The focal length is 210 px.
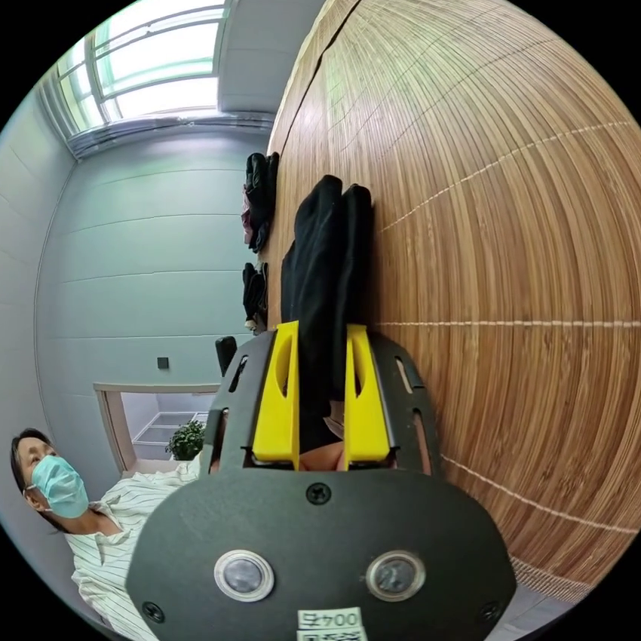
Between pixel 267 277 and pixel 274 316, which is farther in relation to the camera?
pixel 267 277

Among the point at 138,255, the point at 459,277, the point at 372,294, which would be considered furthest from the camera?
the point at 138,255

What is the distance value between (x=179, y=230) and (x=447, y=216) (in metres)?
2.956

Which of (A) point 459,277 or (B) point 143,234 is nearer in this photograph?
(A) point 459,277

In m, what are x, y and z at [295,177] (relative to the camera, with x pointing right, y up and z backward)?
(-0.080, 0.457, -0.590)

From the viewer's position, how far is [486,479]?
7.5cm

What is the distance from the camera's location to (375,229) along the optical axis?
0.196 meters

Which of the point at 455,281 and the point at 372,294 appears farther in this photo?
the point at 372,294

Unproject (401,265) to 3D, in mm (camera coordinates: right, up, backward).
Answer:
(65, 45, -161)

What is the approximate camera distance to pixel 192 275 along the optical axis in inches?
88.37

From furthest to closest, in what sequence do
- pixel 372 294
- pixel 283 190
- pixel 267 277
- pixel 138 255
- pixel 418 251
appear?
pixel 138 255, pixel 267 277, pixel 283 190, pixel 372 294, pixel 418 251

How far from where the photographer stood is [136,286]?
2.003 m

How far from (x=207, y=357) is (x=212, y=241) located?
1.405 m

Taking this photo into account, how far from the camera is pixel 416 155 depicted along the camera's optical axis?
13.6 cm

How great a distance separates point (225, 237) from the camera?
235.7 centimetres

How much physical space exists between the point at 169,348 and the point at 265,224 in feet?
6.480

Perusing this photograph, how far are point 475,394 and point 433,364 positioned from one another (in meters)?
0.036

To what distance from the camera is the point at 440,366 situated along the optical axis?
0.399 ft

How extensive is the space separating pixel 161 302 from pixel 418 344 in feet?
9.248

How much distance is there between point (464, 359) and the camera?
0.343ft

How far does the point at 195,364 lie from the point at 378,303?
2656 millimetres

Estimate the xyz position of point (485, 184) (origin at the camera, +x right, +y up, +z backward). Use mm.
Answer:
(95, 81, -86)

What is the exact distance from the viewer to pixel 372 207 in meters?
0.199
